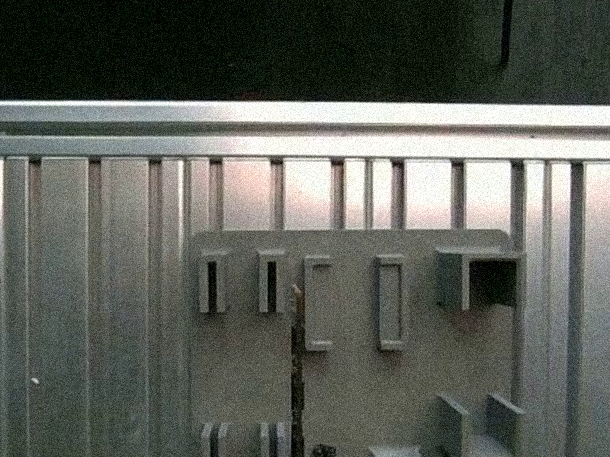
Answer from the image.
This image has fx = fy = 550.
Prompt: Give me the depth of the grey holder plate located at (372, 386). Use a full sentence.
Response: The grey holder plate located at (372, 386) sits 35.3 cm from the camera.

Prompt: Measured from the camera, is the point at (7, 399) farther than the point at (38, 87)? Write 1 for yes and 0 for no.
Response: 0

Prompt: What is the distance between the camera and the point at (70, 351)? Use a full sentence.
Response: Relative to the camera, the point at (70, 351) sits at a depth of 34.2 cm.

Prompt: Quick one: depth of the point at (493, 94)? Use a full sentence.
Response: In this image, the depth of the point at (493, 94) is roughly 121.0 cm.

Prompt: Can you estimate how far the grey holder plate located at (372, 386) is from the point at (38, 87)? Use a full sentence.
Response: Measured in 3D, the distance from the point at (38, 87) to the grey holder plate located at (372, 386) is 107.9 cm.

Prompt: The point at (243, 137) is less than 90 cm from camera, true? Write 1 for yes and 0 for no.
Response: 1

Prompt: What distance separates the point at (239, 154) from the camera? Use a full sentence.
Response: The point at (239, 154) appears at a camera distance of 35.6 cm.

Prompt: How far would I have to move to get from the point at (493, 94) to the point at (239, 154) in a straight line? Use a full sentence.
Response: A straight line from the point at (493, 94) to the point at (239, 154) would be 99.0 cm long.

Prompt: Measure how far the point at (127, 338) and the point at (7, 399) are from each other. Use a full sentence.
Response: The actual distance between the point at (127, 338) and the point at (7, 399) is close to 9.0 cm.

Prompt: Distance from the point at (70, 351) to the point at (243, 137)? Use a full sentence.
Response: The distance separating the point at (243, 137) and the point at (70, 351) is roughly 17.9 cm.

